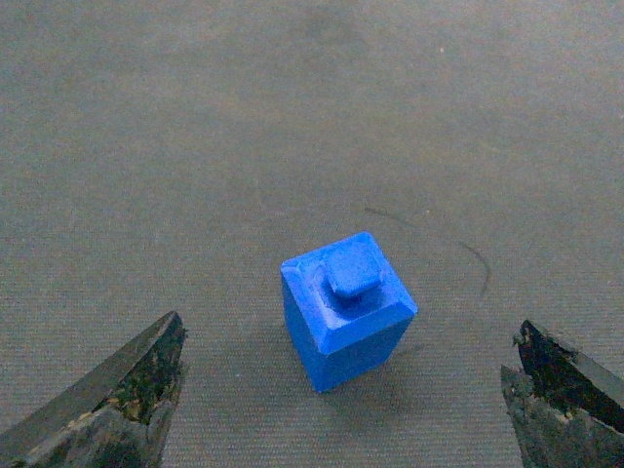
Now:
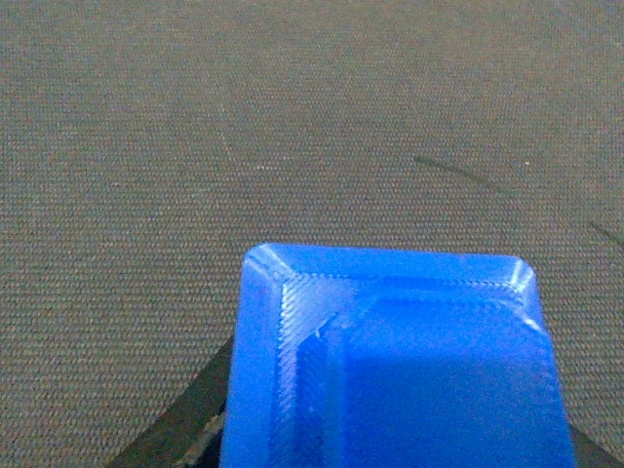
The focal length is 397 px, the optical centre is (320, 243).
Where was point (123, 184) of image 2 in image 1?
[207, 225]
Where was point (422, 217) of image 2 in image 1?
hidden
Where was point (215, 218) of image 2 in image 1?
[258, 242]
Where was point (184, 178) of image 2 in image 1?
[240, 222]
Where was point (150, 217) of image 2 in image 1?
[223, 242]
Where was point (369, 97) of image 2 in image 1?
[341, 178]
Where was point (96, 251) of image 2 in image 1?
[196, 258]
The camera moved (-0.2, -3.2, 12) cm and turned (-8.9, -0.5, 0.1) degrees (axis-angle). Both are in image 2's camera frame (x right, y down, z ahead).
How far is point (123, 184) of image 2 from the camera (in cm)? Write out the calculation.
Match in image 1: (207, 225)
Lens distortion: small
Corrected for the turn = (207, 225) rotated by (8.9, 0.5, -0.1) degrees = (209, 163)
Parallax in x = 209 - 123 = 86 px
Pixels from centre = 209 - 320 = -111 px
Depth = (focal length * move right - pixels from centre * move ahead) / parallax = (397 * (-0.2) - (-111) * 12) / 86 = (-79.4 - (-1332)) / 86 = 1252.6 / 86 = 14.6 cm
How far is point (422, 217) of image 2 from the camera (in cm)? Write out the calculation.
Match in image 1: hidden, so can't triangulate
Estimated depth ≈ 14.2 cm
